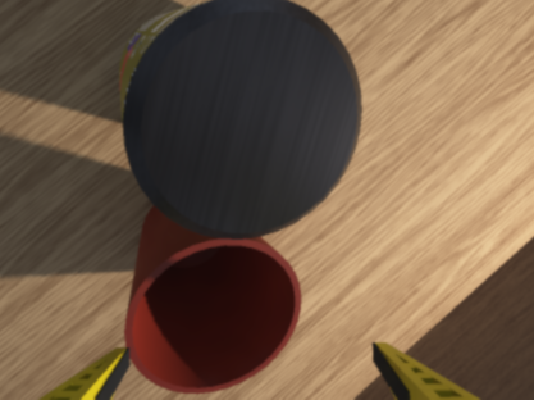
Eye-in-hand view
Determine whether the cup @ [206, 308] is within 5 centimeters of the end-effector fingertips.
No
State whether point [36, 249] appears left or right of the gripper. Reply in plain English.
Measured against the claw, point [36, 249] lies left.
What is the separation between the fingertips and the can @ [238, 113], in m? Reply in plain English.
Right now, the can @ [238, 113] is 0.092 meters from the gripper tips.
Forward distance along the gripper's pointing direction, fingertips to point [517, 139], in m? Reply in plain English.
In the pointing direction, the distance still to close between the jaws and point [517, 139] is 0.155 meters.
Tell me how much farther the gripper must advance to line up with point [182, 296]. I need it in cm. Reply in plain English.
Moving straight along its axis, the tool tip reaches the level of point [182, 296] after 7.7 centimeters.
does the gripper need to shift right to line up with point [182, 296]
No
